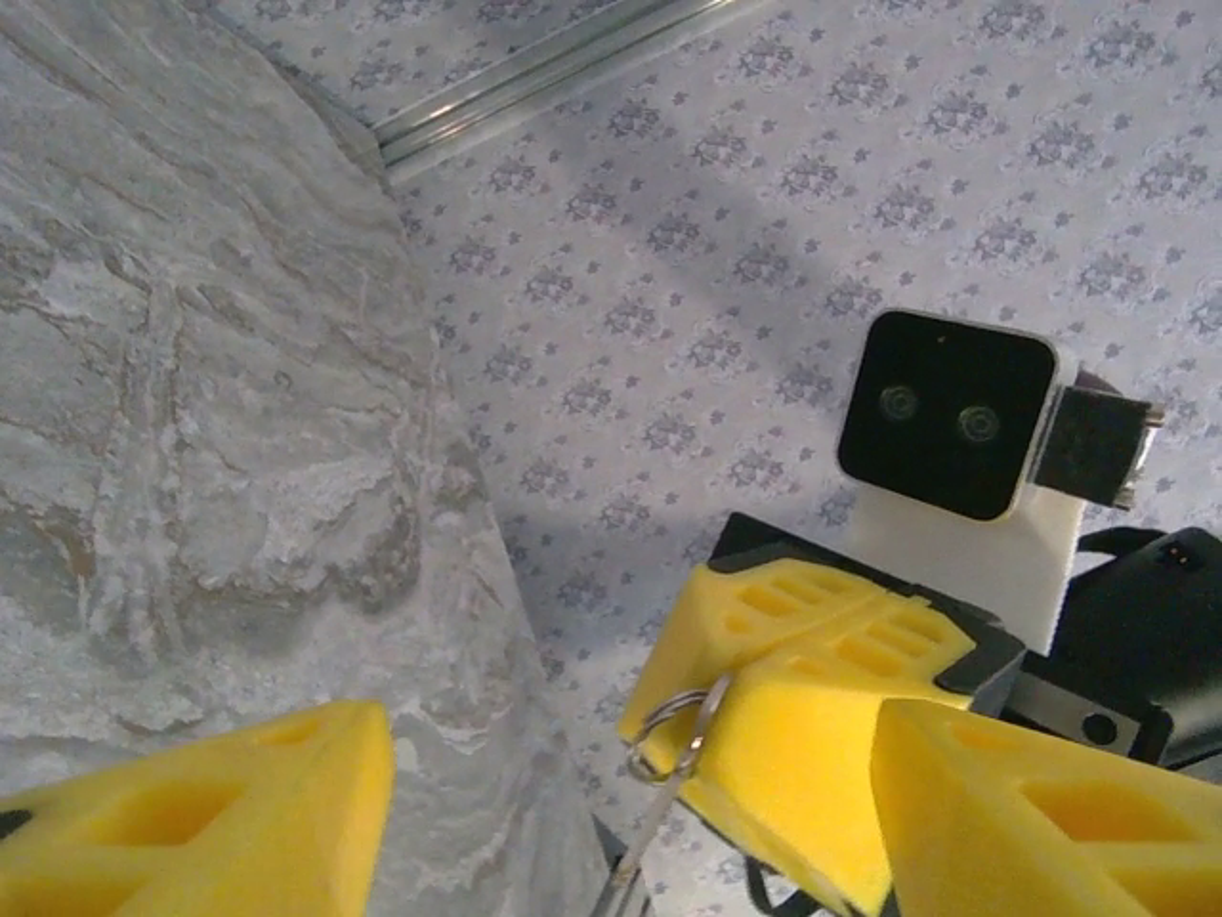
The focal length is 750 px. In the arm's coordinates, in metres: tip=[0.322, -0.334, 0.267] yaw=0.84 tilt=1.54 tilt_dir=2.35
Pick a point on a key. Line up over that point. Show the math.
Key: pixel (663, 755)
Spot straight below the gripper: left of the image
Error right in the image ~ 0.013 m
Error up in the image ~ 0.008 m
Image right, in the arm's axes = (cos(yaw), sin(yaw)) = (cos(0.84), sin(0.84)) = (0.667, 0.745)
Image up, in the arm's axes = (-sin(yaw), cos(yaw)) = (-0.745, 0.667)
Move = error right * image right + error up * image up = 0.013 * (0.667, 0.745) + 0.008 * (-0.745, 0.667) = (0.003, 0.015) m
Goal = tip + move = (0.322, -0.334) + (0.003, 0.015) = (0.325, -0.319) m
Distance to move = sqrt(0.003**2 + 0.015**2) = 0.015 m
Lined up already (within 0.02 m)? 0.015 < 0.02, so yes
